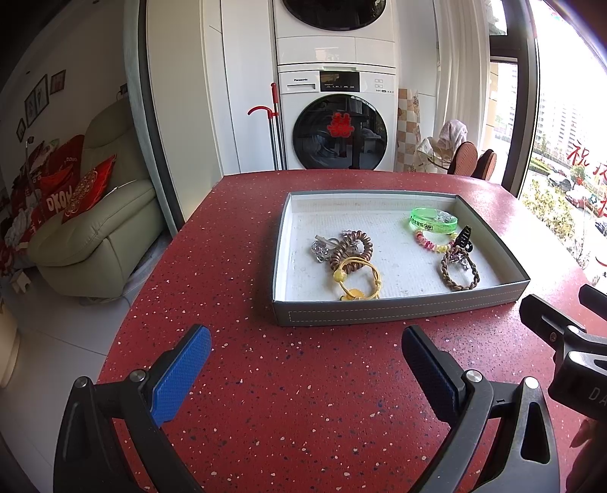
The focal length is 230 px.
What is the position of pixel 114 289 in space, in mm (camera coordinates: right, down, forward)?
(-852, 134, 773)

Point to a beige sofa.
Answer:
(99, 227)

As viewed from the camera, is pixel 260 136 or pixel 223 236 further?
pixel 260 136

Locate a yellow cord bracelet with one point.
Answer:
(359, 278)

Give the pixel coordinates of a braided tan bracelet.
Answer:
(459, 271)

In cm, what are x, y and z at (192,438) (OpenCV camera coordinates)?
(-9.0, 14.2, 12.8)

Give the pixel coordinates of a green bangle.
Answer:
(433, 223)

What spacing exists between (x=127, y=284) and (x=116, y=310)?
0.504 ft

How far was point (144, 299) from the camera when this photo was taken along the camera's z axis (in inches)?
9.55

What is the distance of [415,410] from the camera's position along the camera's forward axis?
13.9cm

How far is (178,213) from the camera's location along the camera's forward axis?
1.04m

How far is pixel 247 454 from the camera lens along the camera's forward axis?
122 millimetres

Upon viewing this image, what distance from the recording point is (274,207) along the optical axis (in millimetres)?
389

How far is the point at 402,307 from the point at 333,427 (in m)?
0.12

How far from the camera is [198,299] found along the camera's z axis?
243 millimetres

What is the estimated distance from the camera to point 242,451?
0.12 meters

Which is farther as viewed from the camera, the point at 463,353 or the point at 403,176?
the point at 403,176

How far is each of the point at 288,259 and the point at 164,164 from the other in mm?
957

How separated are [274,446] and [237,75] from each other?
133.2cm

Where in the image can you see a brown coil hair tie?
(351, 248)

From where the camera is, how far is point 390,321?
8.05 inches

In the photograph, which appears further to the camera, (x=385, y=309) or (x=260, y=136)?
(x=260, y=136)

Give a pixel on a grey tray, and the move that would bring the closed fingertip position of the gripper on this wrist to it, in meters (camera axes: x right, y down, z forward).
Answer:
[398,313], offset (0.084, 0.014, 0.065)
